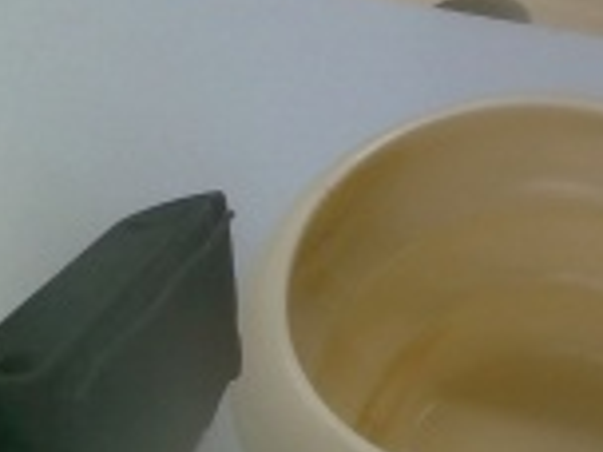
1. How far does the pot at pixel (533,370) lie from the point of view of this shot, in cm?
21.6cm
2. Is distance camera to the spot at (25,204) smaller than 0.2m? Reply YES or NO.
NO
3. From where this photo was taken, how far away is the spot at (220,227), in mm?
95mm
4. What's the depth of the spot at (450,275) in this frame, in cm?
19.5cm
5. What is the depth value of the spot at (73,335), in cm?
7.4cm
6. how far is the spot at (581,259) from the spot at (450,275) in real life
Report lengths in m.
0.030m
